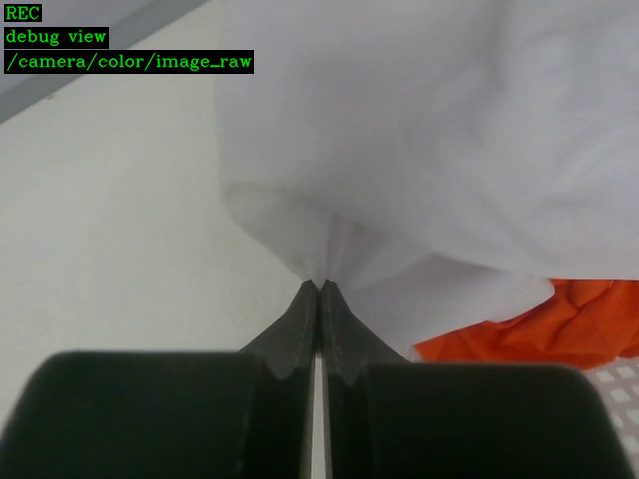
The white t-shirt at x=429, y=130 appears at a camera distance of twenty-two centimetres.
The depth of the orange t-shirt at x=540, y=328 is twenty-two centimetres.
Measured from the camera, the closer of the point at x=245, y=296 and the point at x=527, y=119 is the point at x=527, y=119.
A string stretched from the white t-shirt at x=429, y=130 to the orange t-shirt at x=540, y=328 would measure thirteen centimetres.
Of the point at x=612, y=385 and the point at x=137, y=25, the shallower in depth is the point at x=612, y=385.
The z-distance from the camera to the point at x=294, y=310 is eleven centimetres.
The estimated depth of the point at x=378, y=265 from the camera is twenty-two centimetres.
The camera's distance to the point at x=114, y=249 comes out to thirty-four centimetres.
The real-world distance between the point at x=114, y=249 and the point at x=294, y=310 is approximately twenty-nine centimetres.
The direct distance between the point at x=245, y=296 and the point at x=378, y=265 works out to fourteen centimetres.
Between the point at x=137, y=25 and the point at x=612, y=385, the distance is forty-one centimetres.
